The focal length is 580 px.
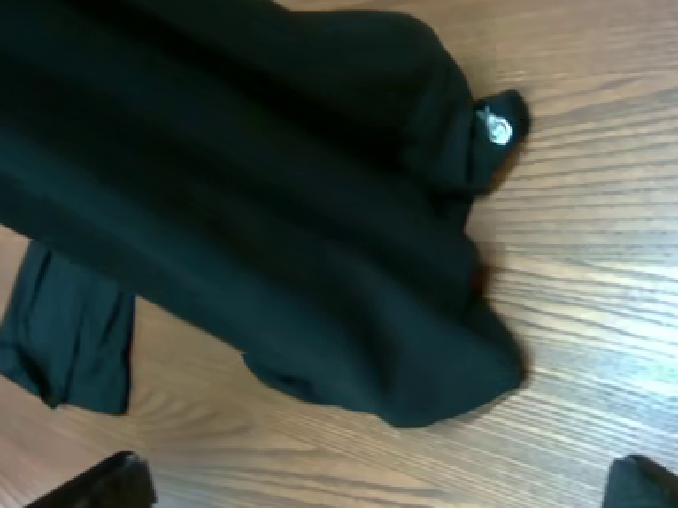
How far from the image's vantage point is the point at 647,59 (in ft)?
1.144

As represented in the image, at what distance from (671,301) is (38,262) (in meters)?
0.715

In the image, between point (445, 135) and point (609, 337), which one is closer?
point (609, 337)

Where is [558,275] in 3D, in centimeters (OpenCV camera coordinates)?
(14.0, 1.4, 35.7)

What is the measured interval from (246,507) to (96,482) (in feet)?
1.436

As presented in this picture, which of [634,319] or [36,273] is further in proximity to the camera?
[36,273]

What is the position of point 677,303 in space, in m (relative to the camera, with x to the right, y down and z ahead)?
(0.193, 0.028, 0.313)

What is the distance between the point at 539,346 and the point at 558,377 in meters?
0.023

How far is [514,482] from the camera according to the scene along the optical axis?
13.73 inches

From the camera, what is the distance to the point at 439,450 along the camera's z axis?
383 mm

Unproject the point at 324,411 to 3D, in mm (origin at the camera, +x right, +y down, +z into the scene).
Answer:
(-10, 123, 446)

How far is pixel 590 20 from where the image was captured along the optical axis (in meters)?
0.376

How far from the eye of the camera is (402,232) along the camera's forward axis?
0.336m

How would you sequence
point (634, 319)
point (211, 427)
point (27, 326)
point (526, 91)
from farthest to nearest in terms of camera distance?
point (27, 326)
point (211, 427)
point (526, 91)
point (634, 319)

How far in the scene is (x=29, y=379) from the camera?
26.92 inches

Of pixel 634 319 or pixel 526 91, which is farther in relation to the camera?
pixel 526 91

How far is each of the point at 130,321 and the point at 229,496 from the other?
22.4 centimetres

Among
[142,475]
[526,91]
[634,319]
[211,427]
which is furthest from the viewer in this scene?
[211,427]

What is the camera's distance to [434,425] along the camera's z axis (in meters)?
0.389

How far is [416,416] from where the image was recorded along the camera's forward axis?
359mm

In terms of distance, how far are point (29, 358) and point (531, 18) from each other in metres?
0.668

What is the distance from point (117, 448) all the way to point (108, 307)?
15.0 centimetres

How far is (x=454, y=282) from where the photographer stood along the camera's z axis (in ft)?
1.165
